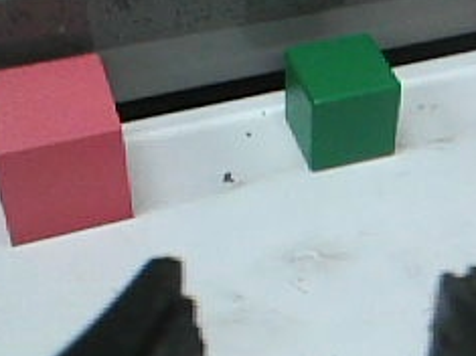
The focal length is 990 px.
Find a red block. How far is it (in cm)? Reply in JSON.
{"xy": [53, 128], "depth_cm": 45.8}
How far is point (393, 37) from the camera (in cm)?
58.0
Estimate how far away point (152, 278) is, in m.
0.108
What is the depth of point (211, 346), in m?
0.442
